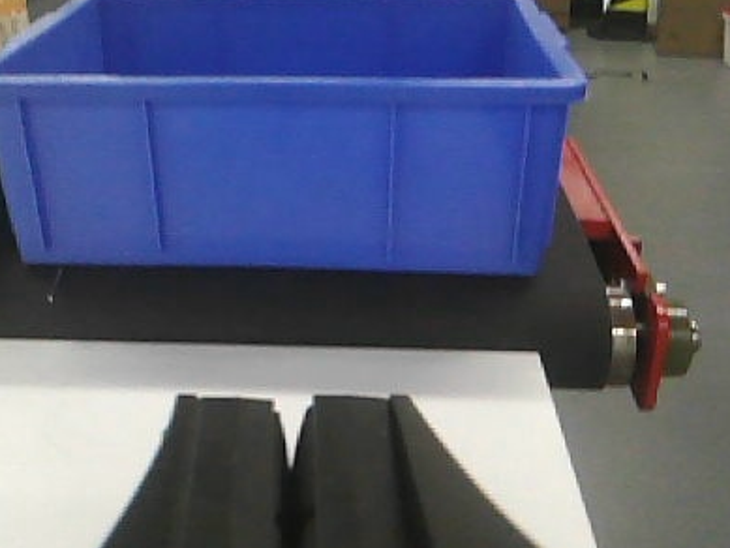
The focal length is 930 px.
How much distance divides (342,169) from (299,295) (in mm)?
113

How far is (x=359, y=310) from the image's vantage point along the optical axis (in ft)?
2.50

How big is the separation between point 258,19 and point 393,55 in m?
0.15

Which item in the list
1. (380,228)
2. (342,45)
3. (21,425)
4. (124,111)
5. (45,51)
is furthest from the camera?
(342,45)

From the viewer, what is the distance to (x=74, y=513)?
0.59 m

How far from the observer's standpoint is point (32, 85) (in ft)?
2.26

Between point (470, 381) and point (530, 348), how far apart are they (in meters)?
0.07

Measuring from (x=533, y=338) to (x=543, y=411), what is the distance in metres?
0.09

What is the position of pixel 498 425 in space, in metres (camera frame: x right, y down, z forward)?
(0.091, 0.104, 0.662)

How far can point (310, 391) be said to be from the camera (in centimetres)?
70.1

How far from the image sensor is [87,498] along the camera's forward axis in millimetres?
599

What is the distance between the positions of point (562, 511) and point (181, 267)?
375 mm

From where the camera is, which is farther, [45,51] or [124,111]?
[45,51]

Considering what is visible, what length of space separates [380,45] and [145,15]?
25.8 cm

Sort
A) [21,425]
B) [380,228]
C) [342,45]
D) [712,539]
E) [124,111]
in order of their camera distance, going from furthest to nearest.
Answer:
[712,539]
[342,45]
[380,228]
[124,111]
[21,425]

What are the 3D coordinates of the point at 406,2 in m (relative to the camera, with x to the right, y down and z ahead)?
(0.044, -0.288, 0.981)

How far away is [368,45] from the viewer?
3.292 ft

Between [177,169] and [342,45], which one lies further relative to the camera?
[342,45]

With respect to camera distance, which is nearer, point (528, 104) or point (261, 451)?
point (261, 451)

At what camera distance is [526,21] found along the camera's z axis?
87.3cm

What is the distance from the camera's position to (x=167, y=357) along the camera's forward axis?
0.74 metres

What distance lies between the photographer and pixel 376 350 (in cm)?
75.0

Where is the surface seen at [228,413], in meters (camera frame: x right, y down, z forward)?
(-0.016, 0.017, 0.112)
